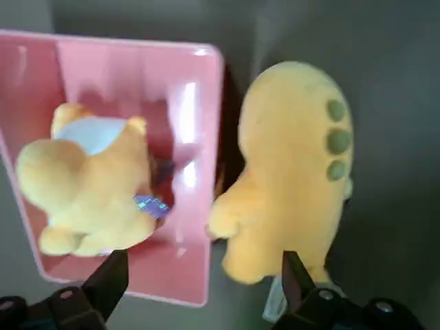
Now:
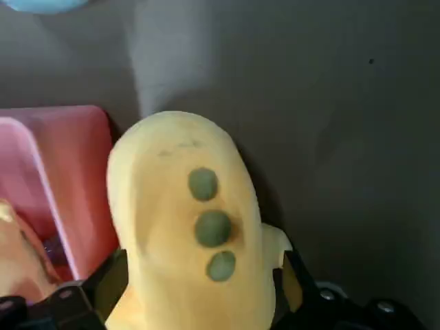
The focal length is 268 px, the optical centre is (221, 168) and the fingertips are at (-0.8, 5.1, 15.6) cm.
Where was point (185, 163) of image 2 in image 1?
[324, 95]
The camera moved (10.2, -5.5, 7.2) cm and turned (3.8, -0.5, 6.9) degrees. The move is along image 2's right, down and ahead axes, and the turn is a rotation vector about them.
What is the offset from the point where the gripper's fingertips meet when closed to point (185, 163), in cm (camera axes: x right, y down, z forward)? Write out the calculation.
In image 1: (324, 95)
Lens distortion: small
Corrected for the turn = (324, 95) rotated by (-3.8, 0.5, -6.9) degrees = (317, 102)
Shift in x = 317 − 185 = 132 px
Pixels from centre = 317 − 221 = 96 px
Depth = (focal length × move right − pixels from centre × move ahead) / shift = (268 × 10.2 − 96 × 7.2) / 132 = (2733.6 − 691.2) / 132 = 2042.4 / 132 = 15.5 cm
Right of the camera = (x − centre x) × depth / focal length = (185 − 221) × 15.5 / 268 = -2.1 cm
Down from the camera = (y − centre y) × depth / focal length = (163 − 168) × 15.5 / 268 = -0.3 cm
Offset = (right, down, depth) − fingertips = (-2.1, -0.3, 15.5) − (-0.8, 5.1, 15.6) = (-1.3, -5.4, -0.1) cm
Between the fingers? no
